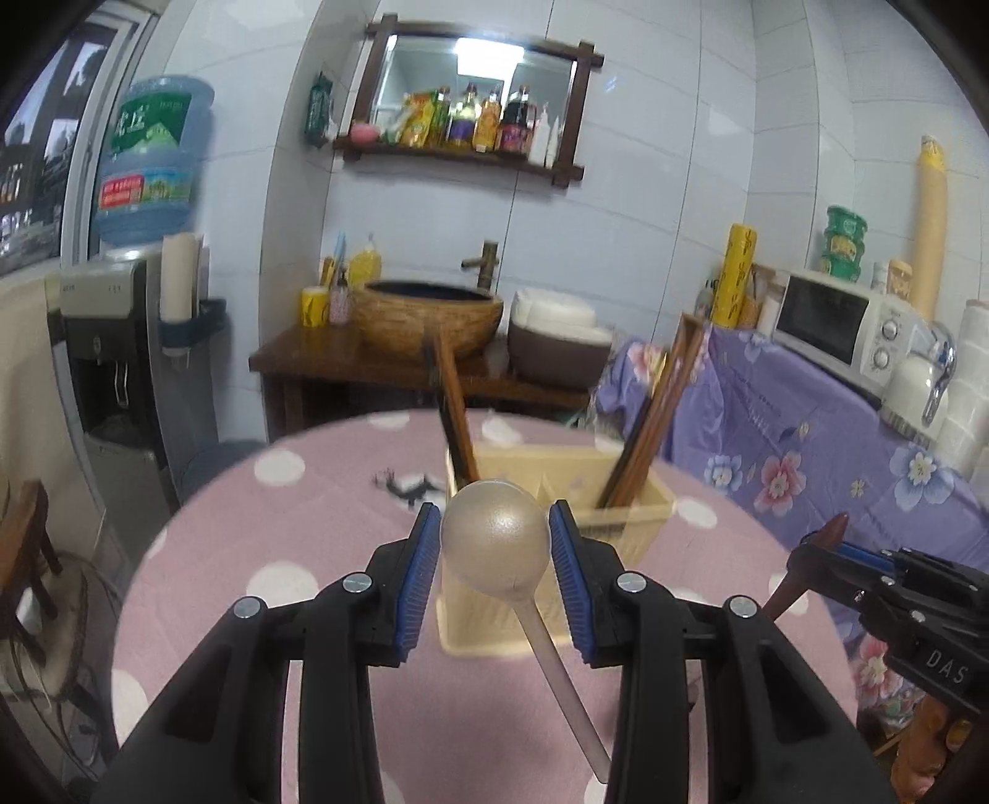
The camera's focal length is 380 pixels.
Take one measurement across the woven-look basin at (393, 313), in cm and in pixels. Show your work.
Real size ≈ 34.7 cm
Opposite edges: (352, 316), (498, 323)
Size in pixels = √((498 − 352)² + (323 − 316)²) = 146 px
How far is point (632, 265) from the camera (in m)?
1.177
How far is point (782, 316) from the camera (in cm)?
86.6
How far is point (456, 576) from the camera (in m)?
0.121
